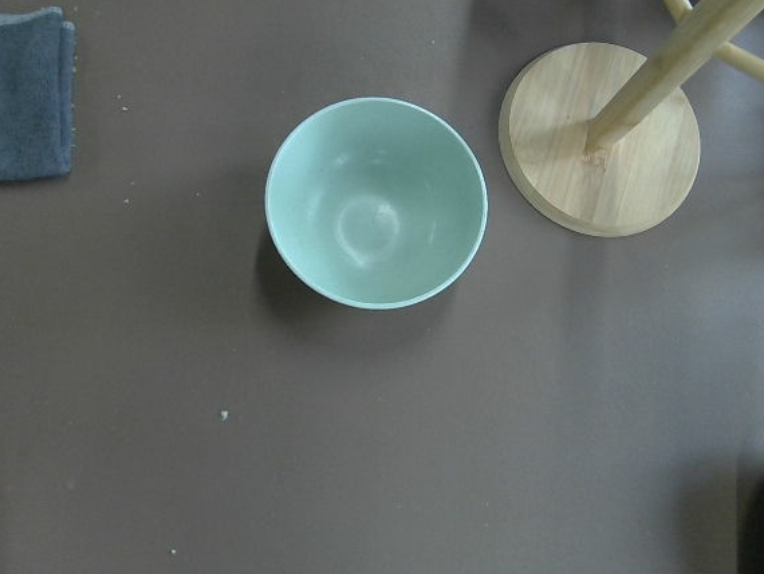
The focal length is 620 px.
Input: i need the depth for the wooden stand at (598, 128)
A rough figure will do.
Output: Approx. 43cm
Input: Looking at the green bowl, how wide is it? A rough figure will do.
Output: Approx. 13cm
Input: Estimate the true distance between the green bowl at (378, 191) and the wooden stand at (598, 128). A rough figure will do.
Output: Approx. 16cm
